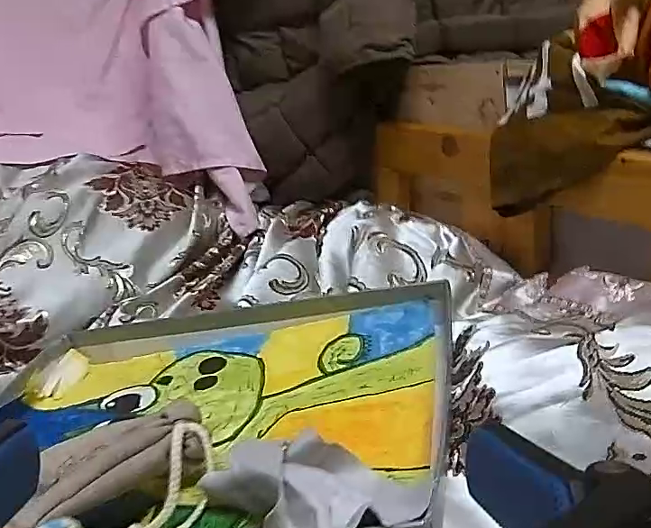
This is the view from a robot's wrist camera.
camera-to-point at (473,507) distance (mm)	352
the point at (453,376) z distance from camera (mm)	436
depth to the point at (334,3) (mm)	789
the point at (427,396) depth estimate (mm)	431
the point at (81,446) vs the point at (245,185) nearer	point at (81,446)
the point at (0,63) distance from viewpoint (mm)	1023
dist the point at (453,376) to the point at (427,396) (mm)	22
